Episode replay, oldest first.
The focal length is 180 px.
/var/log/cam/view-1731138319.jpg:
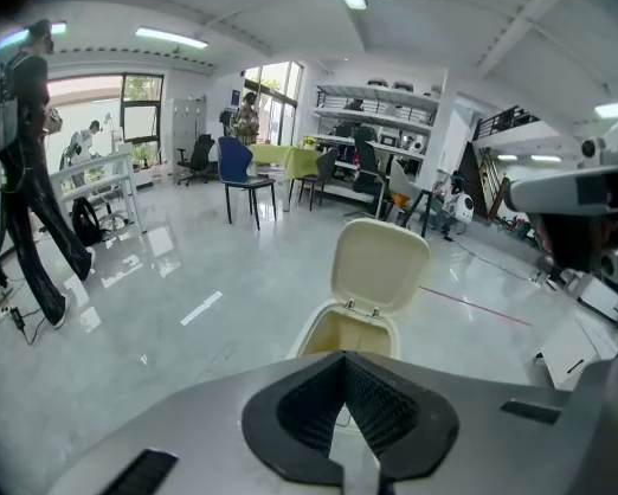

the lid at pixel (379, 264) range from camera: 13.3 inches.
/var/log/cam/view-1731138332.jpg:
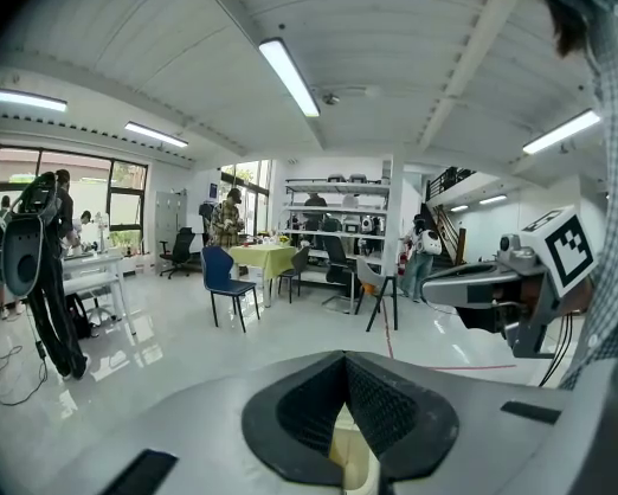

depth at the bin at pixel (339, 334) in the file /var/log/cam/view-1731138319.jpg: 19.7 inches.
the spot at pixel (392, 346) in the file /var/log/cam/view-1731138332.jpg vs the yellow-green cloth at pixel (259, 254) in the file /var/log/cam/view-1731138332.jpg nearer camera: The spot at pixel (392, 346) in the file /var/log/cam/view-1731138332.jpg.
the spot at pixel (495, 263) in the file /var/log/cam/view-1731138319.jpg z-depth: 66.1 inches.
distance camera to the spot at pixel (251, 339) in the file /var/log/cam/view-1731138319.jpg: 29.0 inches.
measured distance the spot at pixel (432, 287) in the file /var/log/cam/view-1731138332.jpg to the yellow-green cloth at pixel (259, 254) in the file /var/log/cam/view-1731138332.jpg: 86.9 inches.
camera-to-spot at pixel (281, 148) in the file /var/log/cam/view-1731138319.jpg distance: 76.3 inches.
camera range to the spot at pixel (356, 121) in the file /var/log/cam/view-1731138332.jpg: 100.9 inches.
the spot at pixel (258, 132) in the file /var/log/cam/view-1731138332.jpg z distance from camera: 124.8 inches.
